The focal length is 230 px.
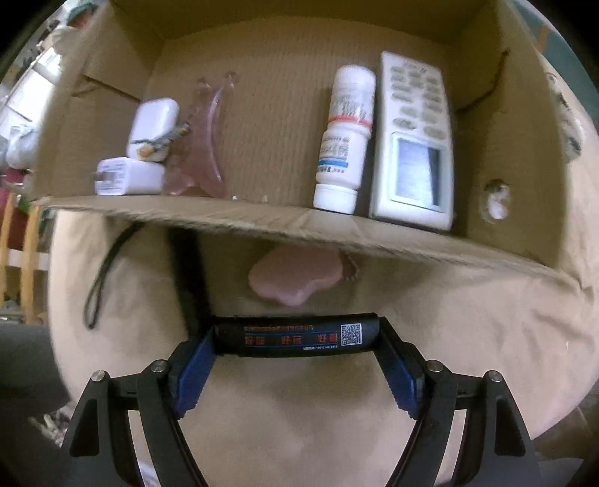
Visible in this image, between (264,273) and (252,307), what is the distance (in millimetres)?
26

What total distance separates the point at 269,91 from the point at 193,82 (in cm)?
7.5

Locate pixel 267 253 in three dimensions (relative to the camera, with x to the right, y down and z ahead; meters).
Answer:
(-0.018, -0.004, 0.136)

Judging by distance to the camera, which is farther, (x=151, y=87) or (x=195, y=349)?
(x=151, y=87)

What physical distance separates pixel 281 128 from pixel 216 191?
0.062 meters

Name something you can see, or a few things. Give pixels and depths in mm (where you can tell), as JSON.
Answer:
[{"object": "QR label", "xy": [292, 339], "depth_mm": 102}, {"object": "white remote", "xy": [411, 142], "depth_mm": 108}, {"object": "open cardboard box", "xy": [261, 217]}, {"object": "beige cushion", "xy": [467, 337], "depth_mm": 122}, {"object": "white bottle", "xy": [344, 138], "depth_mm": 117}]

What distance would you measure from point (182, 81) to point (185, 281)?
0.571 ft

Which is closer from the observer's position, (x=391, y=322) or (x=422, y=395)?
(x=422, y=395)

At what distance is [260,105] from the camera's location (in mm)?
138

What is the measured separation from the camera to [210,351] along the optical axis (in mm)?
95

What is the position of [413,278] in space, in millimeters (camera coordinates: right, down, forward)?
(73, 12, 132)

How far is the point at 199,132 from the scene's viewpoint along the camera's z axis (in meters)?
0.145

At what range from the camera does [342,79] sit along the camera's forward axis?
111 millimetres

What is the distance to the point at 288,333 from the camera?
10.2 centimetres

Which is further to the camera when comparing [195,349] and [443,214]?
[443,214]

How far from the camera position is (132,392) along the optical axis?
5.7 centimetres

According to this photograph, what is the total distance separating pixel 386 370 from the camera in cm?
9.1

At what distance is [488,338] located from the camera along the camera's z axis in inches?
4.70
